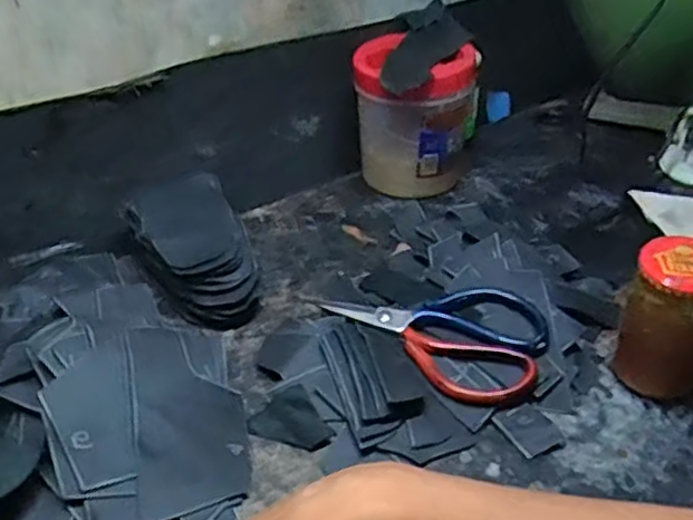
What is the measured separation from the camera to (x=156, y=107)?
692 millimetres

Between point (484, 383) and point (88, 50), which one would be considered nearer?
point (484, 383)

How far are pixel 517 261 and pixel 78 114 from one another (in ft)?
1.32

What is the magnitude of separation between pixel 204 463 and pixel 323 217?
333 millimetres

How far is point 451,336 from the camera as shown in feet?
1.91

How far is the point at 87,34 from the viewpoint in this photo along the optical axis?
64.6 cm

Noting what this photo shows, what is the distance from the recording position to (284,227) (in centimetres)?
74.7

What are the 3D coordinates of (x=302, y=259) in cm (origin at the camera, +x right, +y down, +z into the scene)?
(-4.1, -0.1, 70.0)

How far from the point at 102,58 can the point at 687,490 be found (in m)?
0.58

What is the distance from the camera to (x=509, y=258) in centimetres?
62.5

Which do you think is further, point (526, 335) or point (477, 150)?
point (477, 150)

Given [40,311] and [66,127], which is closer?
[40,311]

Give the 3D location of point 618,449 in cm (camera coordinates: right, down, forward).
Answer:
(18.8, 13.1, 51.4)

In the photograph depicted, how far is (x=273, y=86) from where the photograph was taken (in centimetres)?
75.4

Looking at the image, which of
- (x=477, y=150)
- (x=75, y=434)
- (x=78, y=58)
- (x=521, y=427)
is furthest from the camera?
(x=477, y=150)

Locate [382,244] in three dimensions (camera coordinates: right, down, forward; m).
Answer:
(0.035, -0.015, 0.722)

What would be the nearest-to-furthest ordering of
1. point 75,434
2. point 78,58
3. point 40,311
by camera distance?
point 75,434, point 40,311, point 78,58

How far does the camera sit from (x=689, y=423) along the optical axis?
1.744 ft

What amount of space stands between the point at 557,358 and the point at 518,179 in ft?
1.00

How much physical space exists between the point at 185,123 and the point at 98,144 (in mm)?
87

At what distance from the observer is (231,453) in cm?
49.8

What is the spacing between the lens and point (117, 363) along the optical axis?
503 mm

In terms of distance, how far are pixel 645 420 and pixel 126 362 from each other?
0.37 meters
